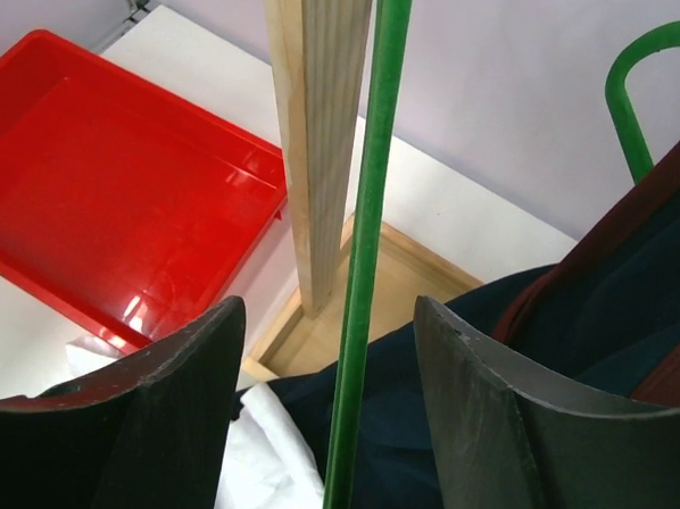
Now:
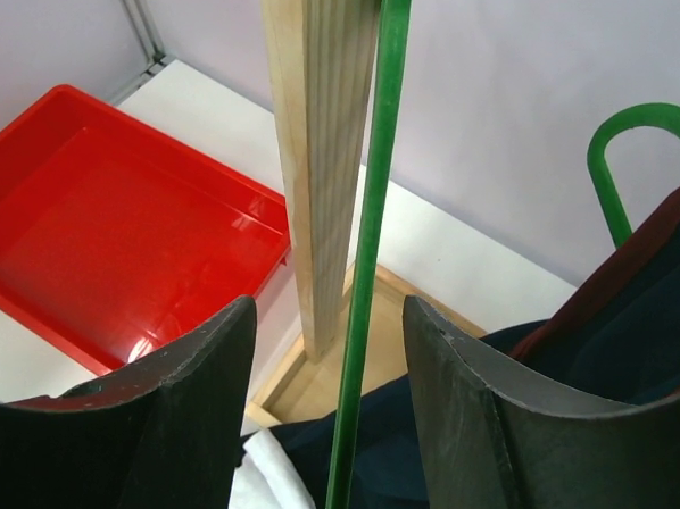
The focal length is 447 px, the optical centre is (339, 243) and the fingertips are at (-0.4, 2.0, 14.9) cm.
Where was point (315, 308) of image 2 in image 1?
[312, 256]
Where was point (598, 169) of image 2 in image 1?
[618, 100]
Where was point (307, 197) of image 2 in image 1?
[303, 122]
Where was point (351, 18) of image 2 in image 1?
out of view
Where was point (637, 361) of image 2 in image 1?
[655, 299]
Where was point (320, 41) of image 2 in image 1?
out of view
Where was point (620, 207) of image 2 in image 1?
[640, 138]
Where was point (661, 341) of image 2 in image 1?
out of view
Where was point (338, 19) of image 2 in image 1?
out of view
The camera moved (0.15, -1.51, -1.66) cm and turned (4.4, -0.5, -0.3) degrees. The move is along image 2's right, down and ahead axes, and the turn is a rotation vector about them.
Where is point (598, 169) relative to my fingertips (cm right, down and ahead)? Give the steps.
Match in image 1: (618, 100)
Lens distortion: small
Without the rotation = (618, 100) rotated by (-4.4, 0.5, 0.3) degrees = (618, 138)
Parallax in y = 138 - 169 = -31 px
Pixels from centre = 138 - 243 = -105 px
Depth = (focal length * move down - pixels from centre * move ahead) / parallax = (447 * (-1.51) - (-105) * (-1.66)) / (-31) = (-674.97 - 174.3) / (-31) = -849.27 / (-31) = 27.4 cm
Right of the camera ~ 16.1 cm
Down from the camera ~ -4.6 cm
From the fingertips = (right, down, depth) - fingertips = (16.1, -4.6, 27.4) - (-0.4, 2.0, 14.9) = (16.5, -6.6, 12.5) cm
If I closed now, would that point be between the fingertips? no
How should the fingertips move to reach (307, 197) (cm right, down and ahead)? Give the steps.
Match in image 1: (303, 122)
Lens distortion: small
Without the rotation = (303, 122) rotated by (-4.4, 0.5, 0.3) degrees = (308, 158)
Parallax in y = 158 - 197 = -39 px
Pixels from centre = 158 - 243 = -85 px
Depth = (focal length * move down - pixels from centre * move ahead) / parallax = (447 * (-1.51) - (-85) * (-1.66)) / (-39) = (-674.97 - 141.1) / (-39) = -816.07 / (-39) = 20.9 cm
Right of the camera = (x - centre x) * depth / focal length = (307 - 339) * 20.9 / 447 = -1.5 cm
Down from the camera = (y - centre y) * depth / focal length = (197 - 243) * 20.9 / 447 = -2.2 cm
From the fingertips = (right, down, depth) - fingertips = (-1.5, -2.2, 20.9) - (-0.4, 2.0, 14.9) = (-1.1, -4.2, 6.0) cm
If I closed now, would that point be between the fingertips? no
